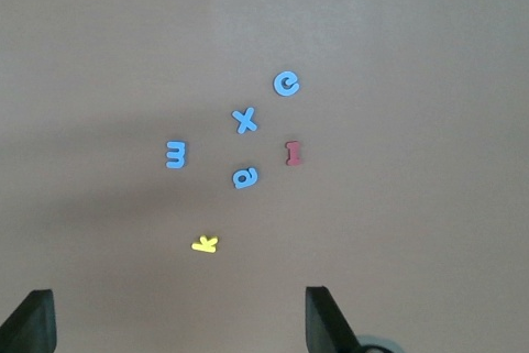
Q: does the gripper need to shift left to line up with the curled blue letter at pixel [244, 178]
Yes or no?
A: No
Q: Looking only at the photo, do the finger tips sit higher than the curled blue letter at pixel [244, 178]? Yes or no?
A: No.
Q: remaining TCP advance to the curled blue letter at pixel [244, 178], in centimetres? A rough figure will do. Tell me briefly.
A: Still 42 centimeters.
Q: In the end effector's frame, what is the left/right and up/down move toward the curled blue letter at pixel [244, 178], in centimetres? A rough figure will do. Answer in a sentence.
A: It's 6 centimeters to the right and 4 centimeters down in the gripper's frame.
